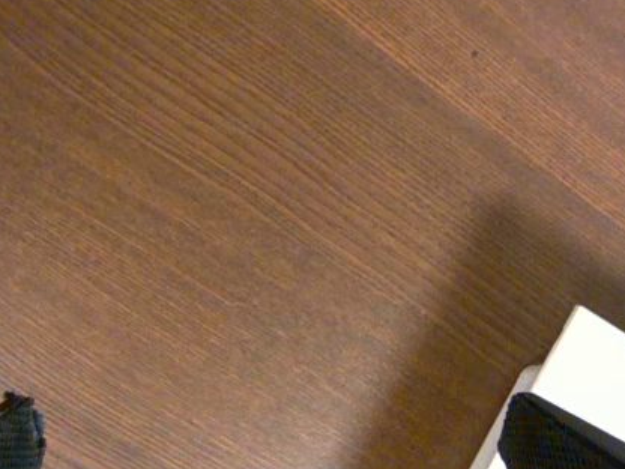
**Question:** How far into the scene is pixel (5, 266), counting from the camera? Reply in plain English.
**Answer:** About 21.9 centimeters.

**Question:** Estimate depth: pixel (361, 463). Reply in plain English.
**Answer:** Close to 25.0 centimeters.

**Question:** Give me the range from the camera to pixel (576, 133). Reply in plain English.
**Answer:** 28.0 centimeters.

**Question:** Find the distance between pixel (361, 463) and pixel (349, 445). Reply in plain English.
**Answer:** It comes to 1.2 centimeters.

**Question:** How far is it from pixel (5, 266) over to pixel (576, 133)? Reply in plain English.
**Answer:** About 30.4 centimeters apart.

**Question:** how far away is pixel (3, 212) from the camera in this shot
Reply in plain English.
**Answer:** Depth: 22.0 centimeters.

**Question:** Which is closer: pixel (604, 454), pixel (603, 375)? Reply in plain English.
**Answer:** That's pixel (604, 454).

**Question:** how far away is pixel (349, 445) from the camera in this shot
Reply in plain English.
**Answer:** Close to 24.9 centimeters.

